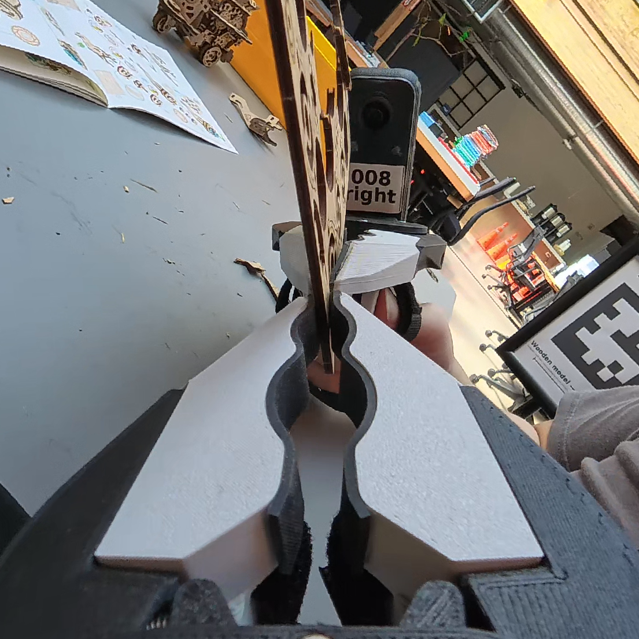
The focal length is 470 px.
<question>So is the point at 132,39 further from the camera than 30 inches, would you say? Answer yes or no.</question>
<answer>no</answer>
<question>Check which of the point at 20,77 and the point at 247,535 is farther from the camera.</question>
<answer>The farther one is the point at 20,77.</answer>
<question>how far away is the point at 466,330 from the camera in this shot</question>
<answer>About 163.9 inches.</answer>
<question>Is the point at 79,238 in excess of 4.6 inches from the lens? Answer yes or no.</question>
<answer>yes</answer>
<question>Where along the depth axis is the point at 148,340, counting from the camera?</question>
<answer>I'd say 9.0 inches.</answer>
